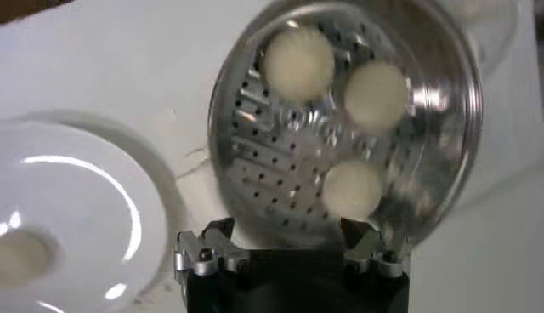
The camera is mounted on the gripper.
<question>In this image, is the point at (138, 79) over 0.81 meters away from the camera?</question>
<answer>no</answer>
